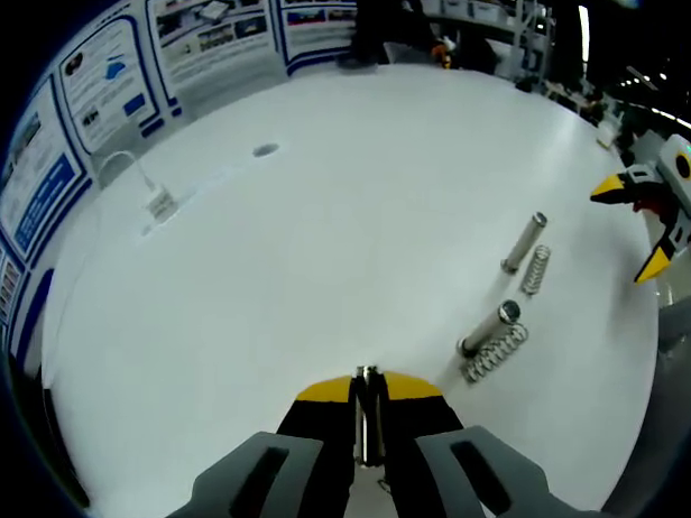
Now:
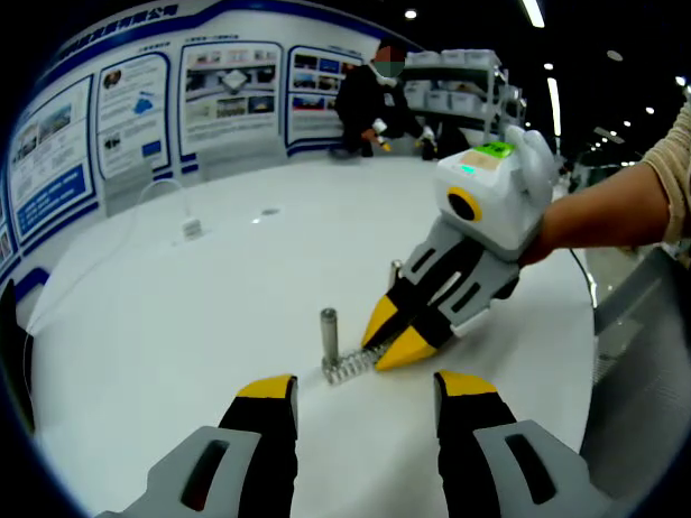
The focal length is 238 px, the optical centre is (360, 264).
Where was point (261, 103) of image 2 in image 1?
[251, 25]
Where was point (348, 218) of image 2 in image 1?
[376, 150]
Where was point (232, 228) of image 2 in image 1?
[214, 187]
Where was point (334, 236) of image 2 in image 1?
[361, 185]
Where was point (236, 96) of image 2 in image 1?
[219, 26]
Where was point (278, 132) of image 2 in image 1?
[276, 50]
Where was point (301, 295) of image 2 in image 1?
[322, 324]
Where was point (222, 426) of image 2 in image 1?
on the gripper
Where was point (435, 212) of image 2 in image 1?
[490, 140]
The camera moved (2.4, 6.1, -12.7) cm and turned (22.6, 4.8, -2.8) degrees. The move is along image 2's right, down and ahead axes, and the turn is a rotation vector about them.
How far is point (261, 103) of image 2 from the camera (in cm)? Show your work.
Same point in image 1: (251, 25)
Lens distortion: too large to triangulate
Depth by eye ≈ 162.8 cm
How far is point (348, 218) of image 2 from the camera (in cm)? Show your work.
Same point in image 1: (376, 150)
Lens distortion: too large to triangulate
Depth by eye ≈ 44.8 cm
